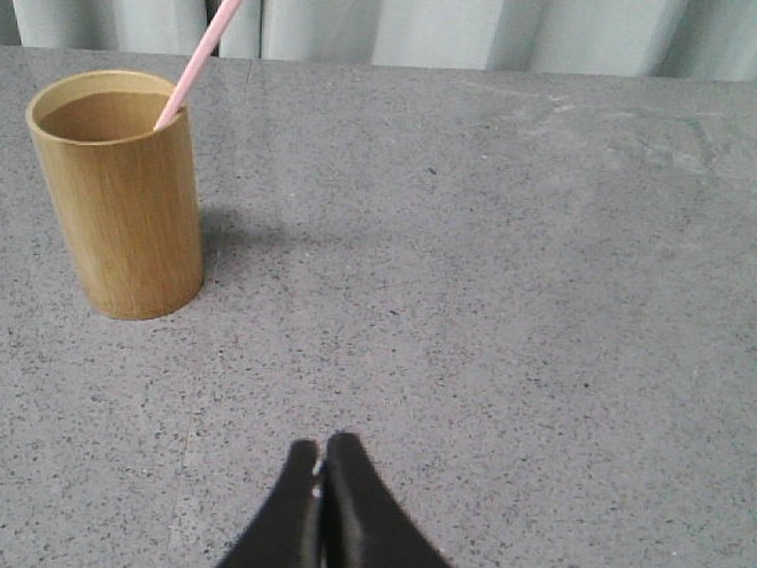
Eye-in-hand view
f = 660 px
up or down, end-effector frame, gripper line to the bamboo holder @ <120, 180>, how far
up 1.2 cm
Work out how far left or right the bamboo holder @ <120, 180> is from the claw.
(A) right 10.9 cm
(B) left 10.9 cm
(B)
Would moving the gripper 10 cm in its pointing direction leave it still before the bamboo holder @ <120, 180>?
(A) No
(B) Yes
(B)
